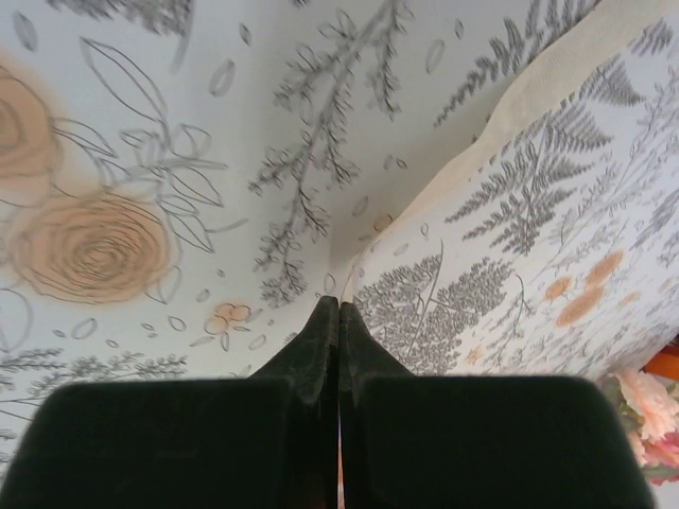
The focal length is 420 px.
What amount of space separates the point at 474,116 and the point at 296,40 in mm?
68

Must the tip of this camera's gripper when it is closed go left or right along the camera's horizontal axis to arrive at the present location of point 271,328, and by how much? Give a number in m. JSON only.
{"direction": "left", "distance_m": 0.027}

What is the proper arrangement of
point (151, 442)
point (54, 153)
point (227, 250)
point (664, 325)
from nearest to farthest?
point (151, 442) → point (54, 153) → point (227, 250) → point (664, 325)

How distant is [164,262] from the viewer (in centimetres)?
12.6

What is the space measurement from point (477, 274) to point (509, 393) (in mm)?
183

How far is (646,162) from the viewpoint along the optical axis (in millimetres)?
203

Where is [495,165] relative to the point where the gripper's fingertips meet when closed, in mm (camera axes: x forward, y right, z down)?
(9, 60, -53)

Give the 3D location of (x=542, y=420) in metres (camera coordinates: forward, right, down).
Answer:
(0.032, 0.016, 0.013)

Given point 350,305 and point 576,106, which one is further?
point 576,106

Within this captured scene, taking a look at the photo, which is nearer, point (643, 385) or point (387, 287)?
point (387, 287)

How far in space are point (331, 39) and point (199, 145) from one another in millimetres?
43

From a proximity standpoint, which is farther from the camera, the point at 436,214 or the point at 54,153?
the point at 436,214

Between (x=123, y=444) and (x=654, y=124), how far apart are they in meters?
0.232

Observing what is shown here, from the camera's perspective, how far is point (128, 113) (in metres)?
0.095

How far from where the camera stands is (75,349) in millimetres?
134

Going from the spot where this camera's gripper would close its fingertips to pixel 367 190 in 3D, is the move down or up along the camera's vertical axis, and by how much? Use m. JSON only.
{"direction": "up", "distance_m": 0.041}

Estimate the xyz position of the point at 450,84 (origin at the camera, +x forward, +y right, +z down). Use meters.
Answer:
(0.126, 0.035, -0.052)

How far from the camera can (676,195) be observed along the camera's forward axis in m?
0.241

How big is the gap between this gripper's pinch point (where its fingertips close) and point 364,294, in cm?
3.2

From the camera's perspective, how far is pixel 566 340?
0.335 m

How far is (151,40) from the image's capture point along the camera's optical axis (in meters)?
0.087

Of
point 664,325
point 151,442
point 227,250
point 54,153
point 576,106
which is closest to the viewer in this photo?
point 151,442

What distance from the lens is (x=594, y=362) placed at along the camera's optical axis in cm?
42.3

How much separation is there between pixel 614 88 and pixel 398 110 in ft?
0.314

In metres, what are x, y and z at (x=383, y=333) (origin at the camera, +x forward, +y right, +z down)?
(0.208, 0.024, 0.039)

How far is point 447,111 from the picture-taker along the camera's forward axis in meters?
0.132
